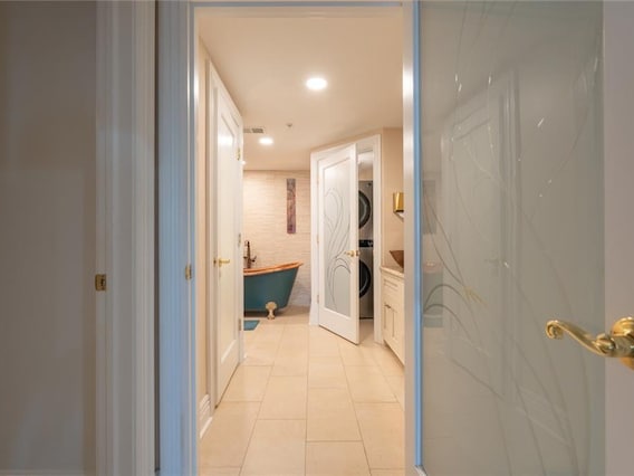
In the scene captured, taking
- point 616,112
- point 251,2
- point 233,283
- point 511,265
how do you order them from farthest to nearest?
point 233,283 > point 251,2 > point 511,265 > point 616,112

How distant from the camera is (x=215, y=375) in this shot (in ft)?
6.38

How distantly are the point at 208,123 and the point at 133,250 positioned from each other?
1.14 metres

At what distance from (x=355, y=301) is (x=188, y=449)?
231 centimetres

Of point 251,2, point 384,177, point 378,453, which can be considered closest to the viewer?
point 251,2

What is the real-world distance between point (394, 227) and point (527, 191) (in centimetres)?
270

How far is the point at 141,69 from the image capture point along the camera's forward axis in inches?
41.4

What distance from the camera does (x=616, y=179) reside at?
0.43 m

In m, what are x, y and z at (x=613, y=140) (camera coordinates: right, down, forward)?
(0.43, -0.14, 0.44)

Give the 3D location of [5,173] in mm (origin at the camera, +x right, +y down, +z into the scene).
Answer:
(-1346, -276, 1247)

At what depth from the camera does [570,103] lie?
559 millimetres

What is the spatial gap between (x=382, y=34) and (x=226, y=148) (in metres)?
1.31

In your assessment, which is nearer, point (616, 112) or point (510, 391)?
point (616, 112)

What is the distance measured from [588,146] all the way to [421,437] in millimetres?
1039

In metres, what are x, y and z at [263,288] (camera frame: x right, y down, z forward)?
(-0.78, 0.74, 4.33)

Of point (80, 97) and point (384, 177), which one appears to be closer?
point (80, 97)

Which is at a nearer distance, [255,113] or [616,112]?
[616,112]

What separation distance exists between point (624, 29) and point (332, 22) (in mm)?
1545

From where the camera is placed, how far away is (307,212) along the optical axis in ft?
17.0

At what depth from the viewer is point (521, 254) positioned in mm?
668

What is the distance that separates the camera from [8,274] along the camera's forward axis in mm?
1247

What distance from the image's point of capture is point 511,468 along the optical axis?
0.71m

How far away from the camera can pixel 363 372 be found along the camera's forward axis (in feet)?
8.28
